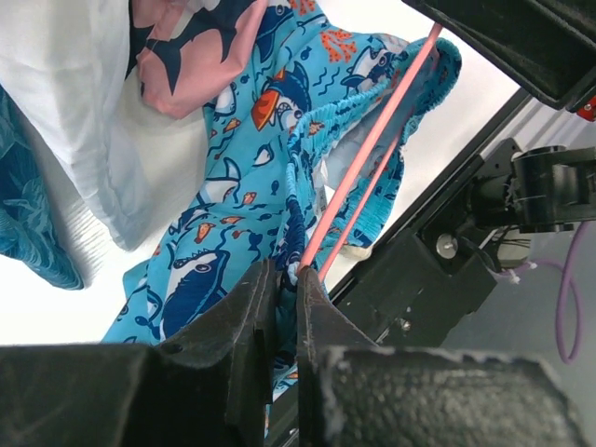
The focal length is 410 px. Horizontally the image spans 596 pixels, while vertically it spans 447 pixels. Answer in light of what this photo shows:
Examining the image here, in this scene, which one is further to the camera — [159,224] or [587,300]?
[587,300]

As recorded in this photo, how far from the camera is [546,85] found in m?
0.156

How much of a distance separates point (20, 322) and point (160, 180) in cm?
16.5

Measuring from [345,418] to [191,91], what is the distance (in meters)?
0.362

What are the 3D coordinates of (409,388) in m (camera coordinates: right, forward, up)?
(0.009, 0.031, -0.013)

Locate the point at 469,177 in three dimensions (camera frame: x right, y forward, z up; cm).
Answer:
(21.2, 49.6, 5.7)

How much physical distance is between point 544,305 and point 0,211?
596 millimetres

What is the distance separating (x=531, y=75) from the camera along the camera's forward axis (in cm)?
15.7

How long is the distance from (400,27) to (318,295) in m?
0.468

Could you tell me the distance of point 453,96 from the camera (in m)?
0.506

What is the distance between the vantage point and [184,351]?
7.1 cm

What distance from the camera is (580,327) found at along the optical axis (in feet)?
1.817

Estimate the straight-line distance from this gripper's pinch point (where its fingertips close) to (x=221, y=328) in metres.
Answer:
0.064

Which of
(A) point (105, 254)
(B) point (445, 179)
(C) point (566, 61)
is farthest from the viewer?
(B) point (445, 179)

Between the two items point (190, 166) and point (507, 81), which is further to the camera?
point (507, 81)

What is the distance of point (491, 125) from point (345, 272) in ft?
0.938

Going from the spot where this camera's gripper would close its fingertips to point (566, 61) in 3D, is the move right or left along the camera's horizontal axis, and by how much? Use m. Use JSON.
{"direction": "right", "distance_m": 0.103}

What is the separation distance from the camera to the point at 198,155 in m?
0.390

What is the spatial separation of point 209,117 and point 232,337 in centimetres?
34.1

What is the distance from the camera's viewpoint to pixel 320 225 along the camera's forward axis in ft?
0.474

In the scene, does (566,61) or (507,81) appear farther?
(507,81)

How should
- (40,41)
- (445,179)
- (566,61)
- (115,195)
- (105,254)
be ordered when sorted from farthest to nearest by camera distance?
(445,179) → (105,254) → (115,195) → (566,61) → (40,41)

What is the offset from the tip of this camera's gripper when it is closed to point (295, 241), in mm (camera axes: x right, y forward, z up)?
(3, -1, 12)

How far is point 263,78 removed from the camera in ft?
1.343

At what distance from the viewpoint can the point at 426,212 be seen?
0.474 m

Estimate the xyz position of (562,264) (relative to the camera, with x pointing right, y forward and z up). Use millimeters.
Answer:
(364, 550, -56)

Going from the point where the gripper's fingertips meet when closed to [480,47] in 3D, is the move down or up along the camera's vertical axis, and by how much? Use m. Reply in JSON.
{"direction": "up", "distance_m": 0.090}
